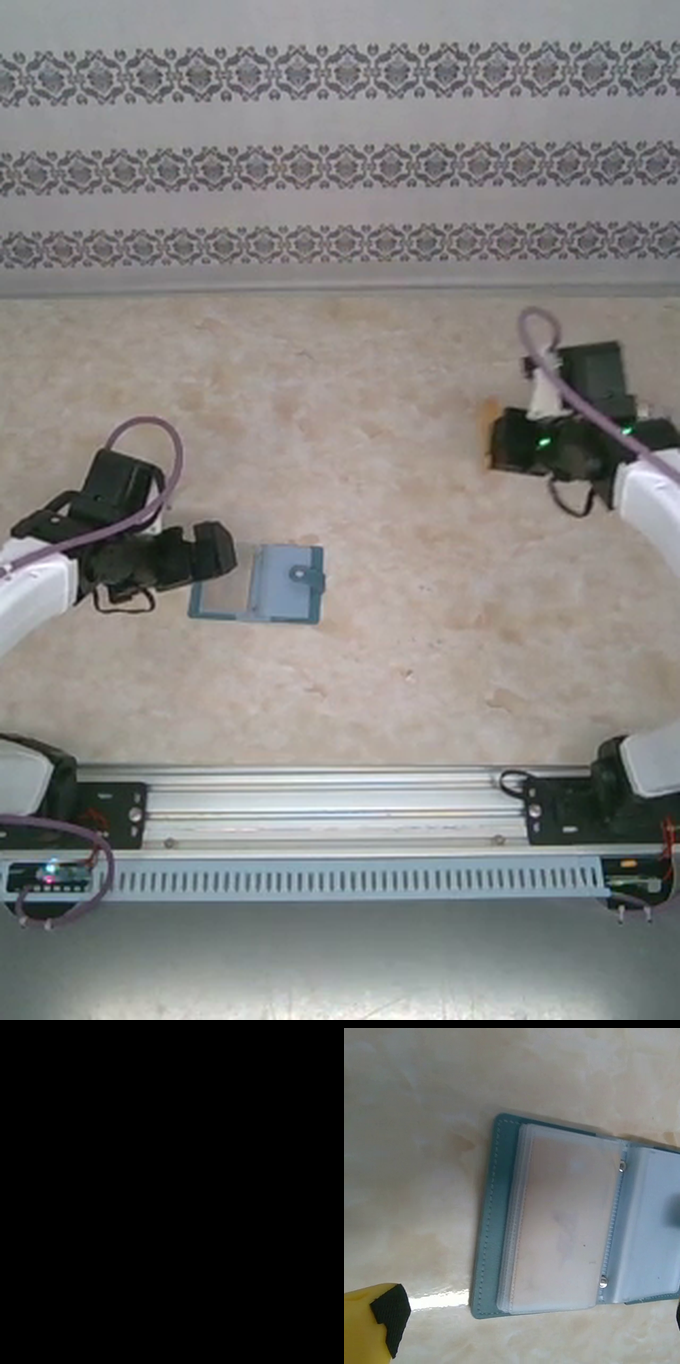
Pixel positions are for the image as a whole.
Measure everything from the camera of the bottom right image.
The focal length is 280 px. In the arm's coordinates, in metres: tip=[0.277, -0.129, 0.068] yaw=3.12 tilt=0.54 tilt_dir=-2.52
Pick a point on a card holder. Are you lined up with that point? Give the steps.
Card holder: pixel (593, 1220)
Spot straight below the gripper: (499, 1253)
Error right in the picture ≈ 0.052 m
Error up in the picture ≈ 0.014 m
Picture right, in the arm's axes = (cos(yaw), sin(yaw)) = (cos(3.12), sin(3.12)) = (-1.000, 0.022)
Picture up, in the arm's axes = (-sin(yaw), cos(yaw)) = (-0.022, -1.000)
Move = error right × picture right + error up × picture up = 0.052 × (-1.000, 0.022) + 0.014 × (-0.022, -1.000) = (-0.052, -0.013) m
New position = tip + move = (0.277, -0.129) + (-0.052, -0.013) = (0.225, -0.142) m
Length of the move = √((-0.052)² + (-0.013)²) = 0.054 m
Lined up (within 0.02 m)? 0.054 ≥ 0.02, so no
